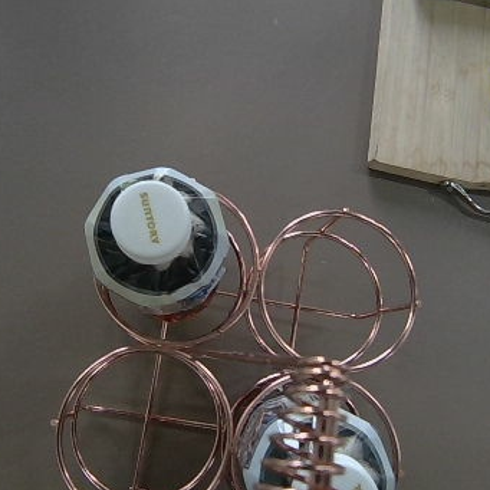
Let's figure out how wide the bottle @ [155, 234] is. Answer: About 7.3cm.
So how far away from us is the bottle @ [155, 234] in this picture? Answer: About 30.5cm.
